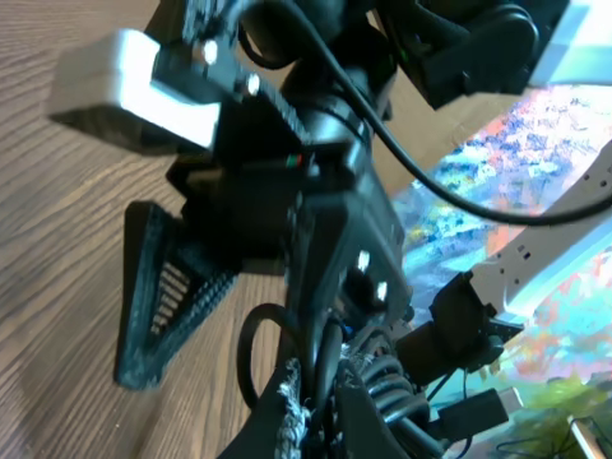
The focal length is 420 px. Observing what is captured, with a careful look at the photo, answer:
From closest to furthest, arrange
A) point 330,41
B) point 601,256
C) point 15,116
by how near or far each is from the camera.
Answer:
1. point 330,41
2. point 15,116
3. point 601,256

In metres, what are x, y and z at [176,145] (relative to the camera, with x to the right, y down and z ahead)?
(-0.043, -0.028, 0.140)

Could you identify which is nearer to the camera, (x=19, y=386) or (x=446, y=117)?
(x=19, y=386)

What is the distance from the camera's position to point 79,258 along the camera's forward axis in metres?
0.29

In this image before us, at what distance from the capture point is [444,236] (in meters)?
1.06

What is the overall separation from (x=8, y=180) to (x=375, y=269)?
272 mm

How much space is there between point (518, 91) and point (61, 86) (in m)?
0.22

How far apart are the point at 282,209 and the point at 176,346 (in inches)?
3.41

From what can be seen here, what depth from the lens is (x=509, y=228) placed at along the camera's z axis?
1.03 m

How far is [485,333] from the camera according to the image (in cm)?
40.9

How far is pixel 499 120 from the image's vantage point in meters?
0.92

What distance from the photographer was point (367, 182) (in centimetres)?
14.7

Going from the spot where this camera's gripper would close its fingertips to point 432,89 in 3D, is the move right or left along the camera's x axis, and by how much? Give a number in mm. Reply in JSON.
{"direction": "right", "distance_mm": 61}

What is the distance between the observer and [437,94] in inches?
8.31

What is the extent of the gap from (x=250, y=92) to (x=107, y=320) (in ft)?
0.68

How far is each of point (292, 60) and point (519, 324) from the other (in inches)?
13.93

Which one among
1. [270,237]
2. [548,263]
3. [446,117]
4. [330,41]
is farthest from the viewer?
[446,117]

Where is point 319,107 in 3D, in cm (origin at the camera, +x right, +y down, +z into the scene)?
(0.6, -5.5, 18.7)

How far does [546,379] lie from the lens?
1278 millimetres

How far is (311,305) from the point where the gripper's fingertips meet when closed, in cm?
3.3

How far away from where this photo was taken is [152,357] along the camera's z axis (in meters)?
0.18

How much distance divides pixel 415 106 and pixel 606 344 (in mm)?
955

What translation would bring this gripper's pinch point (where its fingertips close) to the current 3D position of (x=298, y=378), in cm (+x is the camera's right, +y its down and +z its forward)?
(-0.5, -0.5, -1.4)

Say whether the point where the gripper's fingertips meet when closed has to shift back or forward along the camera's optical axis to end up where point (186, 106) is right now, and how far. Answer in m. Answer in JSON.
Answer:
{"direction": "forward", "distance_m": 0.035}

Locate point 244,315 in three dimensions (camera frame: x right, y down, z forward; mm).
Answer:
(-57, 80, 387)
